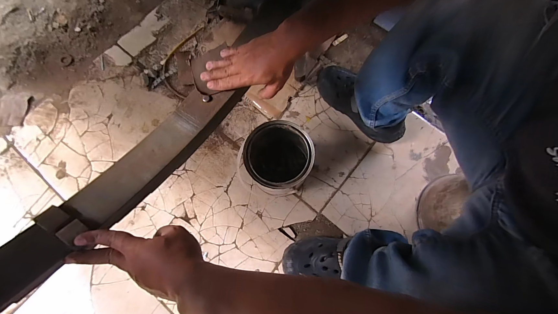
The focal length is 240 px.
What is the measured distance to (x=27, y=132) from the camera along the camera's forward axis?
65.4 centimetres

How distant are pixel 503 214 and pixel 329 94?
474mm

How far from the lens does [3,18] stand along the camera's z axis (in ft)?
2.410

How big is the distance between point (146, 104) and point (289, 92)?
1.369ft

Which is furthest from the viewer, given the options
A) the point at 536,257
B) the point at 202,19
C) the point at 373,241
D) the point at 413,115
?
the point at 202,19

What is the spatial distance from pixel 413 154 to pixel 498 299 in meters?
0.540

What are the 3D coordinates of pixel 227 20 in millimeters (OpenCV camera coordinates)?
(-165, -434, 747)

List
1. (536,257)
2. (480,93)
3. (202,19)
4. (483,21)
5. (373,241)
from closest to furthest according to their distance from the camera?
(536,257) → (483,21) → (480,93) → (373,241) → (202,19)

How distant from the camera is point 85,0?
2.471ft

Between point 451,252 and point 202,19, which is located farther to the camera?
point 202,19

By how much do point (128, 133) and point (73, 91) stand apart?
21.9cm

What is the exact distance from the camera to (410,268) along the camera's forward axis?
20.6 cm

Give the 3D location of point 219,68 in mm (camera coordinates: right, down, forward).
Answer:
(-105, -158, 417)

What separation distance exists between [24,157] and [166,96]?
0.405 metres

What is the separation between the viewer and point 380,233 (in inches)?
18.32

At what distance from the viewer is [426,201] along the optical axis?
58.0cm

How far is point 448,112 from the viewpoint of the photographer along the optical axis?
0.370m

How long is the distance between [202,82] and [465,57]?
1.256ft

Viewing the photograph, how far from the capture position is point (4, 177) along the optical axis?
2.026 ft

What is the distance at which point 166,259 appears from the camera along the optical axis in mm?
265

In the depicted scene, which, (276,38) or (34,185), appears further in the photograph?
(34,185)

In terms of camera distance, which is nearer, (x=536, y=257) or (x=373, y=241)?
(x=536, y=257)

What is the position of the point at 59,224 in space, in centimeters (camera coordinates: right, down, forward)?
(-27.6, 8.4, 29.5)
